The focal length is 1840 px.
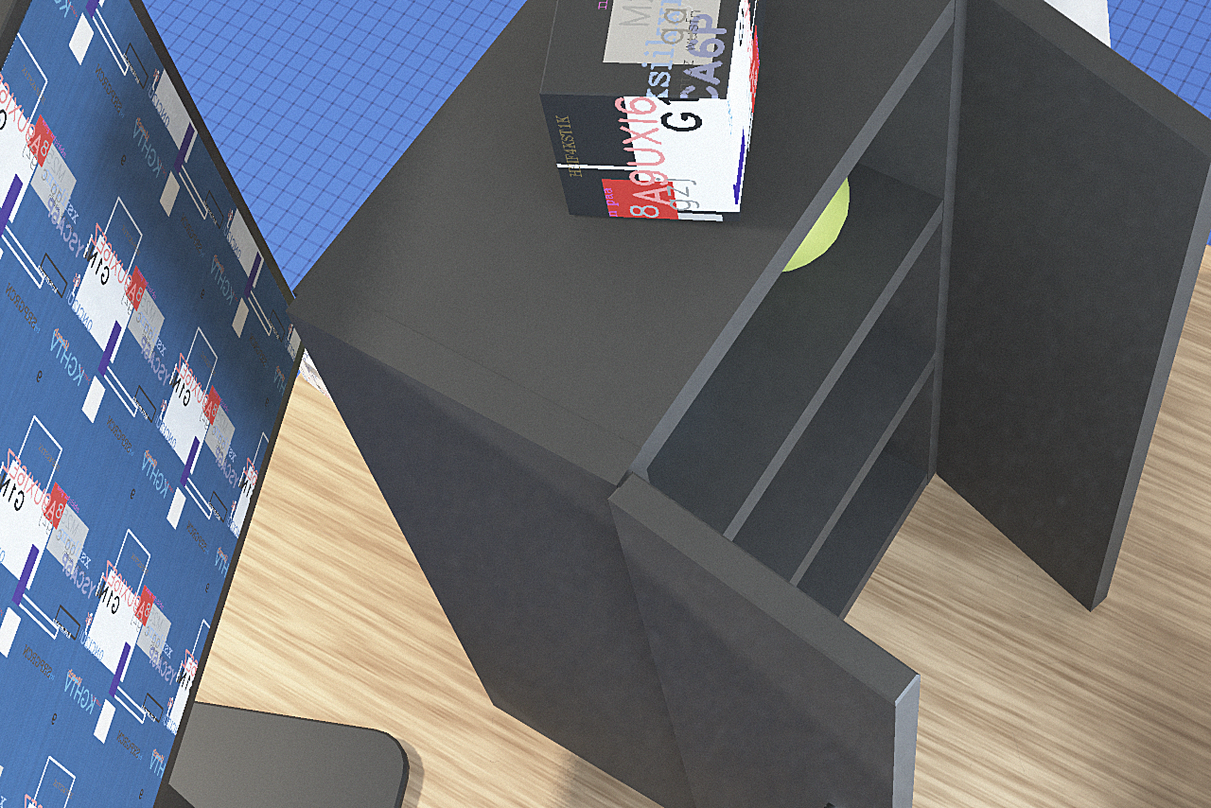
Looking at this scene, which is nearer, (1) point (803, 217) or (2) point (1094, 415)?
(1) point (803, 217)

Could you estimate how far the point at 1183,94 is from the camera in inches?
83.63

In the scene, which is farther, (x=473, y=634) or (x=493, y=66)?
(x=473, y=634)

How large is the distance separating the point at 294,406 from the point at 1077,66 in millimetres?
654

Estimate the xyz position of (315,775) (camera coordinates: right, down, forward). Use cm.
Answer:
(-17.3, 22.2, 109.5)

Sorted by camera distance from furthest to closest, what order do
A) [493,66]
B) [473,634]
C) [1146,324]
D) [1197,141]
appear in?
[473,634] > [1146,324] > [493,66] > [1197,141]

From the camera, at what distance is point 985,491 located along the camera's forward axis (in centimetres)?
110.0

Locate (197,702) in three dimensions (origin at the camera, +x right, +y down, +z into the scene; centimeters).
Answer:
(-25.1, 18.4, 112.9)

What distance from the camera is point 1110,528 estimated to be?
0.99 meters

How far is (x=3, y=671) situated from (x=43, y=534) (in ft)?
0.20

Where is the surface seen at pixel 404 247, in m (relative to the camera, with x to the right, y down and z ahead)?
(-0.080, -0.062, 0.727)

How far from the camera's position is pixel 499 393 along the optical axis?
27.09 inches

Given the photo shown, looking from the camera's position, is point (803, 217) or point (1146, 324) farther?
point (1146, 324)

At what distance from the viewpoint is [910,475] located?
113.3 cm

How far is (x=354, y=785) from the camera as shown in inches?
42.87

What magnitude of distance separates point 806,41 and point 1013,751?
490 mm

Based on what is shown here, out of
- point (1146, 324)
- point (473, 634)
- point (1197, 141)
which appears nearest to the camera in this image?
point (1197, 141)

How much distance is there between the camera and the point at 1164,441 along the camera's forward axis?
1141mm

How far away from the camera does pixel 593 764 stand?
3.554ft

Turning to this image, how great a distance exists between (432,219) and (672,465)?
0.564 feet

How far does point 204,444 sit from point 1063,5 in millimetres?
486

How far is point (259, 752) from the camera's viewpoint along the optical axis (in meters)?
1.11

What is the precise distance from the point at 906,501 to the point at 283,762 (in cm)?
40.9
